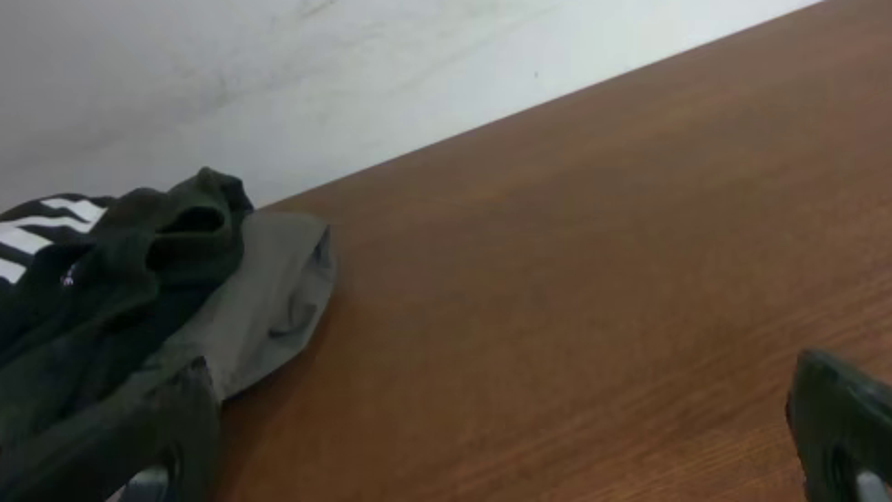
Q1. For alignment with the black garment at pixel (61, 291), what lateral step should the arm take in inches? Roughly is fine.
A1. Roughly 9 inches left for the black garment at pixel (61, 291).

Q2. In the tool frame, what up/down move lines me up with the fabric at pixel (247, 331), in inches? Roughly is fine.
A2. The gripper's vertical error to the fabric at pixel (247, 331), expressed in its own frame, is 6 inches down.

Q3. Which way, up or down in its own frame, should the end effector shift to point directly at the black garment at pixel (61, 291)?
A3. In the gripper's frame, pointing straight at the black garment at pixel (61, 291) requires the gripper to move down.

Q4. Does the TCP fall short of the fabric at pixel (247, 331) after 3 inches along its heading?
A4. Yes

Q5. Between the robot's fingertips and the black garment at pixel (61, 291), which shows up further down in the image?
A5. In the image, the robot's fingertips appear further down.

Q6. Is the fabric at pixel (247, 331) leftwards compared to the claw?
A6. Yes

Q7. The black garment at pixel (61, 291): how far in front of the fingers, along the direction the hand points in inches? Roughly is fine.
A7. Still 7 inches.

